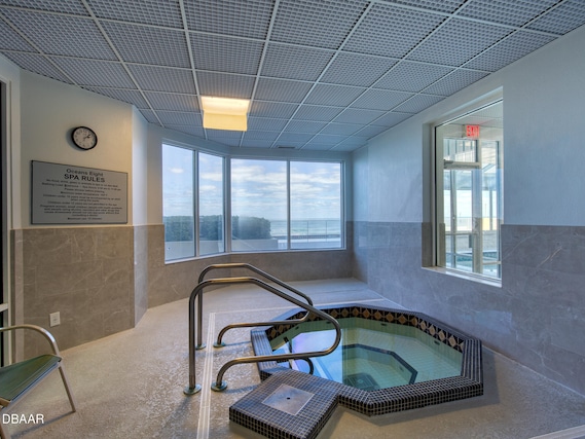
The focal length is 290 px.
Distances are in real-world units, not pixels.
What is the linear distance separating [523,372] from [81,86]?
4824 millimetres

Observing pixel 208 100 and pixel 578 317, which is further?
pixel 208 100

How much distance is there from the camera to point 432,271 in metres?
3.62

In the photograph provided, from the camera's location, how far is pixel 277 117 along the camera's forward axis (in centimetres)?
391

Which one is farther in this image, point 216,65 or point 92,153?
point 92,153

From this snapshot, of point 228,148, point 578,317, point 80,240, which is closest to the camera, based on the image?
point 578,317

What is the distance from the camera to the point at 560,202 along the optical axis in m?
2.23

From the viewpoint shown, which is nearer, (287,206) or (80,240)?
(80,240)

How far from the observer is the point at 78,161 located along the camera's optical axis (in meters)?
2.92

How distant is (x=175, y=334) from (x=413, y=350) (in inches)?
103

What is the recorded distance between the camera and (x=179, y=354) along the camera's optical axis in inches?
107

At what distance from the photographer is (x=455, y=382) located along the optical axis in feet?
6.82

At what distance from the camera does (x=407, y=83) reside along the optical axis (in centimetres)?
295

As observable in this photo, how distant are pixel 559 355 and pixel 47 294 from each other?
4.40 m

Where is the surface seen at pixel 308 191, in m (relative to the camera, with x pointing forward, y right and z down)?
(6.06, 0.35, -0.58)

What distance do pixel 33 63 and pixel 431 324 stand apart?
4664mm

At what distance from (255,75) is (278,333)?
2788 millimetres

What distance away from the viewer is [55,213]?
2760 millimetres

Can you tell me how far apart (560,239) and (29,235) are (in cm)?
446

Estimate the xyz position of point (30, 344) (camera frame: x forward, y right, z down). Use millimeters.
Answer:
(2642, -2418, 1157)

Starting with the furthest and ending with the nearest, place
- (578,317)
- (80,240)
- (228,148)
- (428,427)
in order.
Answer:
(228,148)
(80,240)
(578,317)
(428,427)

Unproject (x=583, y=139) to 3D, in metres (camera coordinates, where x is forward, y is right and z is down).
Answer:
(2.08, 2.08, -0.57)

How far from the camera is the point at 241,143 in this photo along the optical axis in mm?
5281
